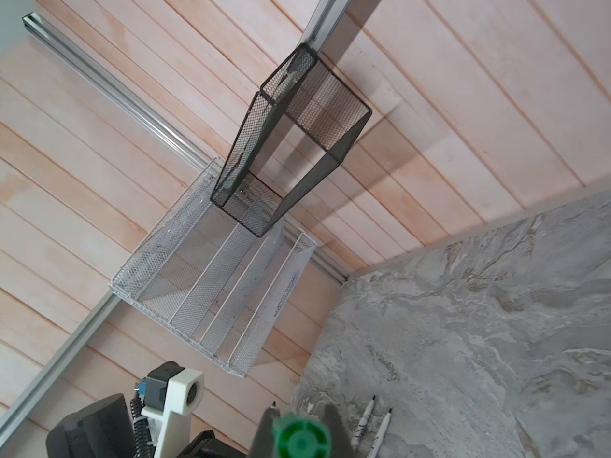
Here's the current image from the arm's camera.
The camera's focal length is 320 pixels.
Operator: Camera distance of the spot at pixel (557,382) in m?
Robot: 0.300
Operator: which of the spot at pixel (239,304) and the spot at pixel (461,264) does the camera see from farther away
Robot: spot at pixel (239,304)
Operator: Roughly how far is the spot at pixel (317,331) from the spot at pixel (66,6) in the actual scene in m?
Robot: 0.915
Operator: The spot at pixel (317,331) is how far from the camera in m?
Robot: 0.844
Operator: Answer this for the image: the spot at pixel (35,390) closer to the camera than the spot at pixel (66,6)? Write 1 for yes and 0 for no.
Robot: 1
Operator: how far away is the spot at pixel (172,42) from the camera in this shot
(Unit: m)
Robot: 0.633
